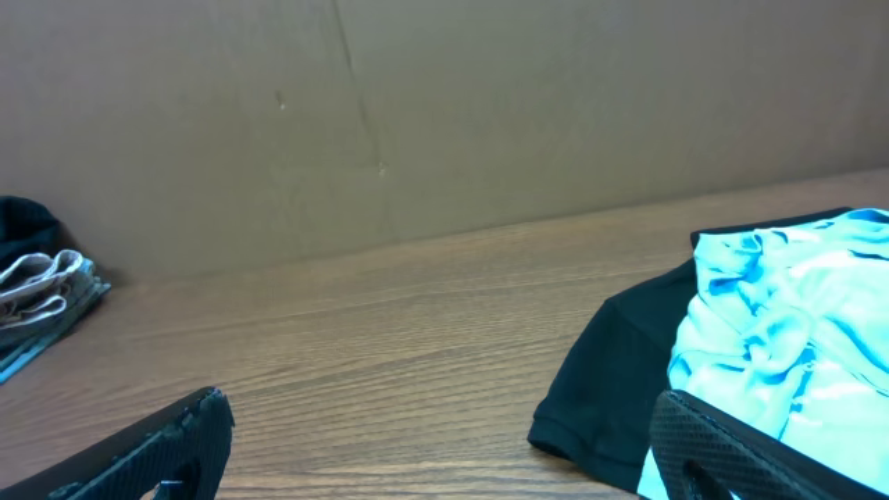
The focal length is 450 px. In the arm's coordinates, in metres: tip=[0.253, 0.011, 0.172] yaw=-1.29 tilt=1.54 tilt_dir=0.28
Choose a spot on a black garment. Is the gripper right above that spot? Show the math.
Black garment: pixel (597, 407)
Spot straight below the gripper: below the picture
Error right in the picture ~ 0.075 m
Error up in the picture ~ 0.162 m
Picture right, in the arm's axes = (cos(yaw), sin(yaw)) = (cos(-1.29), sin(-1.29)) = (0.277, -0.961)
Picture up, in the arm's axes = (-sin(yaw), cos(yaw)) = (0.961, 0.277)
Move = error right * picture right + error up * picture up = 0.075 * (0.277, -0.961) + 0.162 * (0.961, 0.277) = (0.176, -0.027) m
Goal = tip + move = (0.253, 0.011) + (0.176, -0.027) = (0.429, -0.016) m
Distance to move = sqrt(0.176**2 + (-0.027)**2) = 0.178 m
Lined up (within 0.02 m)? 0.178 >= 0.02, so no
